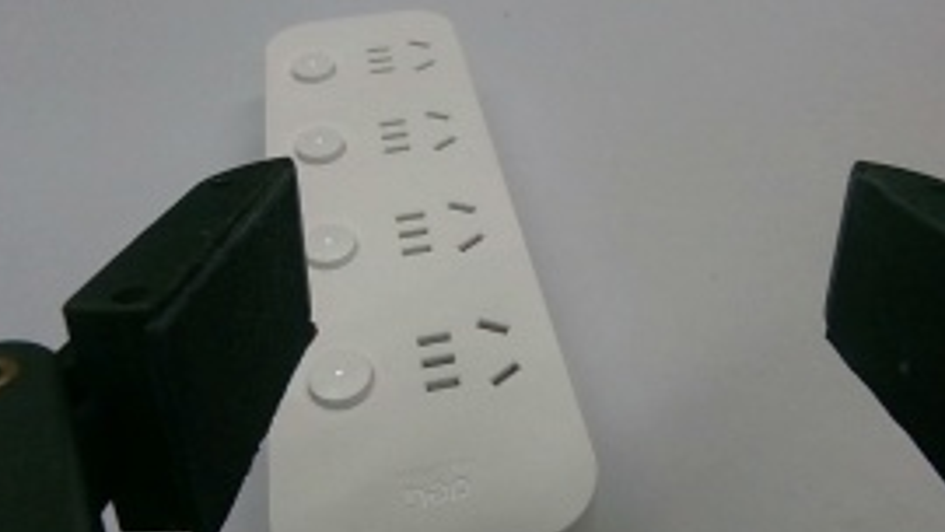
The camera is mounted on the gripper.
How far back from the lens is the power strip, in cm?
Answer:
About 16 cm.
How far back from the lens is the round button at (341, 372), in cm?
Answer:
About 17 cm.
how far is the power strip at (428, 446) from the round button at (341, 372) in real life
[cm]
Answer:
About 3 cm.
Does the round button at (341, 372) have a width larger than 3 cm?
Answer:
Nope.
